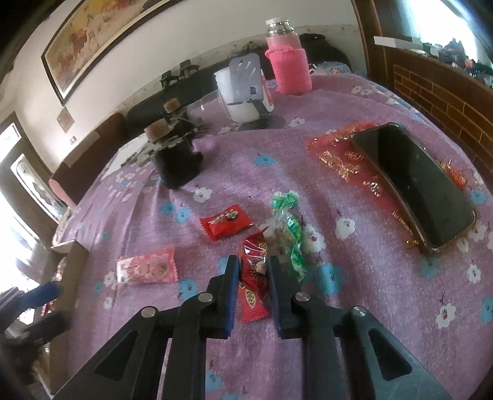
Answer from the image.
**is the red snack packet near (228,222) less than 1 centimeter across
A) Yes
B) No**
B

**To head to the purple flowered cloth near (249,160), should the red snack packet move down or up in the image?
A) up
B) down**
A

